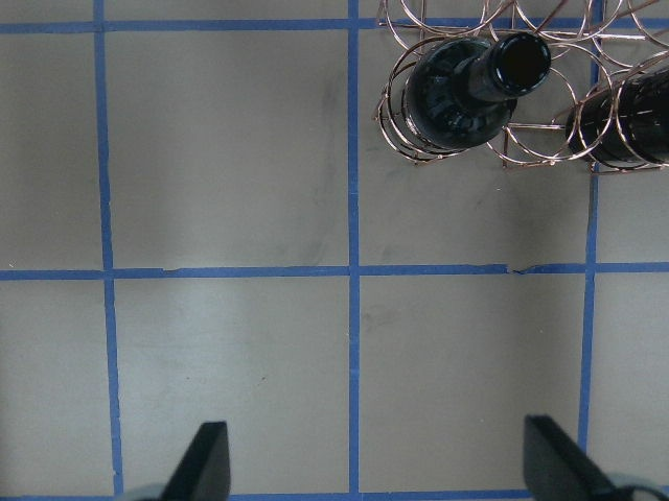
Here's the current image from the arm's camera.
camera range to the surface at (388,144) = 0.471 m
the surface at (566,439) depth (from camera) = 0.127 m
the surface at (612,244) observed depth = 0.482 m
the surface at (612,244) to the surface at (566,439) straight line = 0.416 m
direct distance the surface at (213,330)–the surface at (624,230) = 0.423 m
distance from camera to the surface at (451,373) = 0.492 m
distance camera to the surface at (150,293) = 0.481 m
